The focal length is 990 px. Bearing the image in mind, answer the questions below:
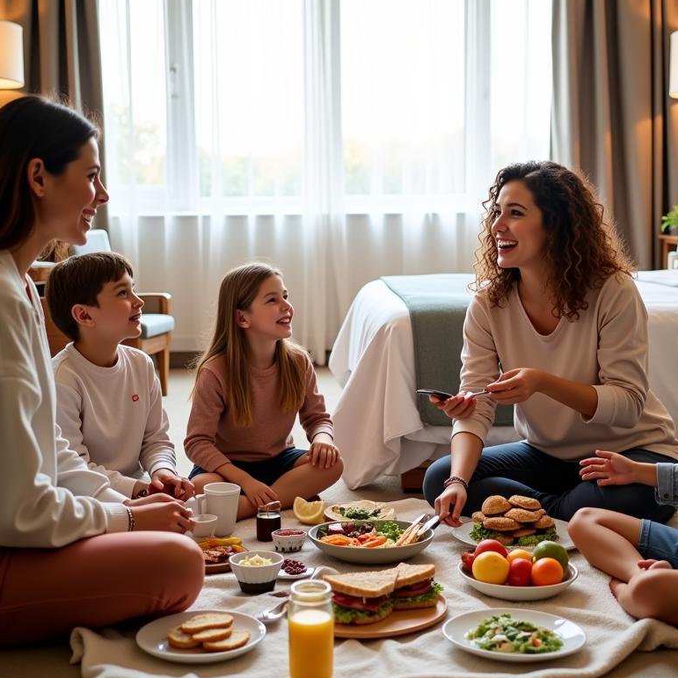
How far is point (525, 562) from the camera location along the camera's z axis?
2.02 metres

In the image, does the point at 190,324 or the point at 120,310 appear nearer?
the point at 120,310

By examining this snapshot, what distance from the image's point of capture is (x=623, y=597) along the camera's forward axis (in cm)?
192

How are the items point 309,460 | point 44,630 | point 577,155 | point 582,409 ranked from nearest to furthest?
point 44,630 < point 582,409 < point 309,460 < point 577,155

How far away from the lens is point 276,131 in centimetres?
582

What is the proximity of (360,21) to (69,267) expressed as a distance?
3684mm

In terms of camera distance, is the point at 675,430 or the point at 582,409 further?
the point at 675,430

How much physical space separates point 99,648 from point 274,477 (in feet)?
3.69

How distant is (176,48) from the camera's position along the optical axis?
18.9ft

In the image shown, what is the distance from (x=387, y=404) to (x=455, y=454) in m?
0.58

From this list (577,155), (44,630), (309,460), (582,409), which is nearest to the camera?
(44,630)

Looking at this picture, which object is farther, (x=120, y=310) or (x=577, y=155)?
(x=577, y=155)

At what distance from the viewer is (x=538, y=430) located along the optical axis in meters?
2.54

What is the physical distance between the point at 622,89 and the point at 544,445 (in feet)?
12.4

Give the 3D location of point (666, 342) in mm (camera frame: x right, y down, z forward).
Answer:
(997, 11, 2984)

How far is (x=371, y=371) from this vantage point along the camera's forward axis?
312 cm

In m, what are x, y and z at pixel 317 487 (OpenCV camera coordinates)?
(-0.06, 0.42, 2.79)

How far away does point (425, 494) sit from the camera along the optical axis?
105 inches

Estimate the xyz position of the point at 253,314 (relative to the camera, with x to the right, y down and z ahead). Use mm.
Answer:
(-237, -68, 2768)

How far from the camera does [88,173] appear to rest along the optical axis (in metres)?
1.88

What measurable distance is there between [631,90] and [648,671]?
4.57 m

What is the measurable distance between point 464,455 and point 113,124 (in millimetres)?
3988

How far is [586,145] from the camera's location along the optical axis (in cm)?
579
